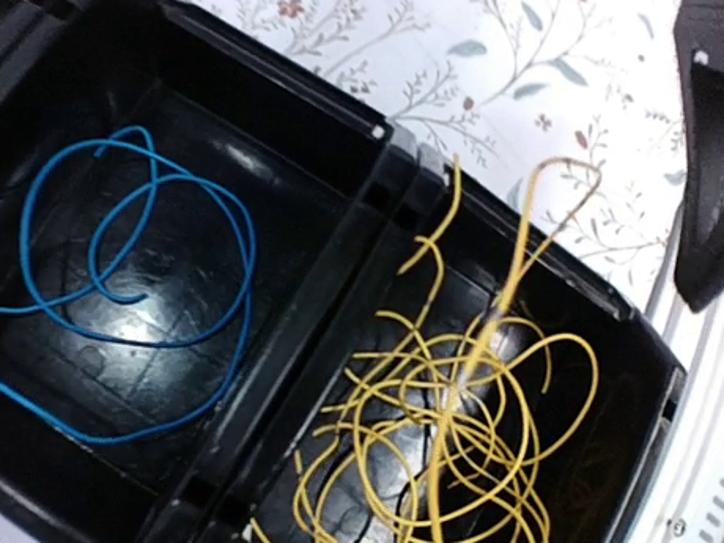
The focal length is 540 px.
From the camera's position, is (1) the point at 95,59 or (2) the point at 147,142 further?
(2) the point at 147,142

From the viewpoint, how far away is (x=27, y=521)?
0.102 meters

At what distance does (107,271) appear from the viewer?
0.189m

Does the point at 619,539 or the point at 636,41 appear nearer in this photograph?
the point at 619,539

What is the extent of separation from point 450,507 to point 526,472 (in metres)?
0.034

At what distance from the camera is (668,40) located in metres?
0.325

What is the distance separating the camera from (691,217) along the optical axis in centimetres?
12.8

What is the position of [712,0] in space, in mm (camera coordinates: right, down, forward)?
(91, -71, 108)

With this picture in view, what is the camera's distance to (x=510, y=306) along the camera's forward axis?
23.1cm

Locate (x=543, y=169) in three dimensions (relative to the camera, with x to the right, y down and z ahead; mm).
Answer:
(93, -53, 261)

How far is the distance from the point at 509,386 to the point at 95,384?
16.7 cm

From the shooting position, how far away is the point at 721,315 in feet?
0.914

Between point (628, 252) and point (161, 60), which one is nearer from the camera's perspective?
point (161, 60)

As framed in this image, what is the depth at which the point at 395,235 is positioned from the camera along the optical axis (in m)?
0.144

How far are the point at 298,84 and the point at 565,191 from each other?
151 millimetres

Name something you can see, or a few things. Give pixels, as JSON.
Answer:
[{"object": "single blue wire", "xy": [118, 293]}]

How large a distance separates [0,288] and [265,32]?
0.537 ft

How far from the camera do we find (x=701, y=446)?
0.837 feet
